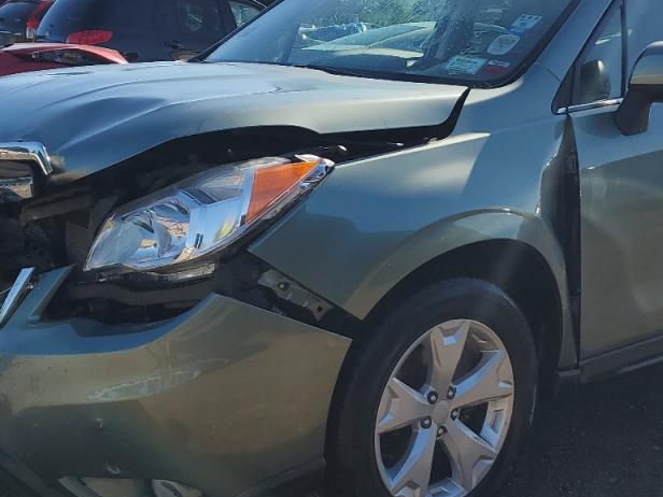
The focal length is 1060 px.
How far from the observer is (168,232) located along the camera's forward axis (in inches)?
98.5

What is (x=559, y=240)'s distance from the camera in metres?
3.14

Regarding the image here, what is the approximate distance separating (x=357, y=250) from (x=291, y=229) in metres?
0.19

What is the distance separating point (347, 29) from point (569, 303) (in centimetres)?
135

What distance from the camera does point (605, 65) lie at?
3327 millimetres

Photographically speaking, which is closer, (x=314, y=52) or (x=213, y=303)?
(x=213, y=303)

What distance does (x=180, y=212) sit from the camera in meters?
2.52

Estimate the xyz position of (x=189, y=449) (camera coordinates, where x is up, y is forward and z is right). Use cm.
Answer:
(-46, 250, -33)

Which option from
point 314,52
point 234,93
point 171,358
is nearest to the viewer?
point 171,358

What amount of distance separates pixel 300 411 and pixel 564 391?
114 cm

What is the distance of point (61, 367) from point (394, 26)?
6.15ft

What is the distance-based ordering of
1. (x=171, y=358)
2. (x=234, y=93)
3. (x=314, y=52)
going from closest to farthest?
(x=171, y=358), (x=234, y=93), (x=314, y=52)

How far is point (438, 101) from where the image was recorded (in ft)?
9.77

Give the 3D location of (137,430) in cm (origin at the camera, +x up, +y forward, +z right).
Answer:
(-41, 245, -44)

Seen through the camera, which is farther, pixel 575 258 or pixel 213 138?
pixel 575 258

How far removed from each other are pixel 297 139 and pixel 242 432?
0.75 m

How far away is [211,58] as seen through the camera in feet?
13.5

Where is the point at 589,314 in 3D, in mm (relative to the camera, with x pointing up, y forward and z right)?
(-205, 3277, 802)

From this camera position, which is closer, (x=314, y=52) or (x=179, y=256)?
(x=179, y=256)

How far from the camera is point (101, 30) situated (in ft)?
39.5

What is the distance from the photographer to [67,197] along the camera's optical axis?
2646 millimetres

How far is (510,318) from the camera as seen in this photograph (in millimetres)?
3026

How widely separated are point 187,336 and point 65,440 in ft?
1.24
